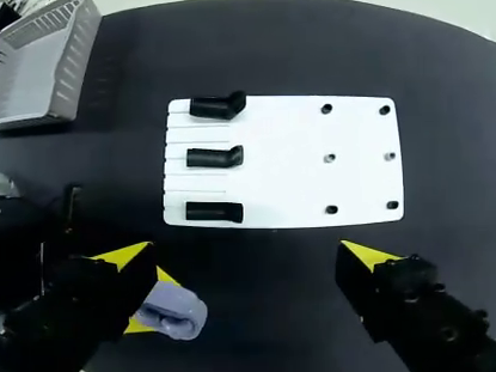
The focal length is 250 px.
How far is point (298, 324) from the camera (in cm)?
26.7
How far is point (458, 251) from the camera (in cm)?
26.7
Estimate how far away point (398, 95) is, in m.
0.30
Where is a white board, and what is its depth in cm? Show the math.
Position in the image: (312, 159)
Edge pixels: (281, 98), (284, 228)
Size in the image = sqrt((284 - 281)^2 + (228 - 98)^2) = 130 px
True size ≈ 15.6 cm
Depth = focal length * true size / size in the image = 250 * 15.6 / 130 = 30.0 cm
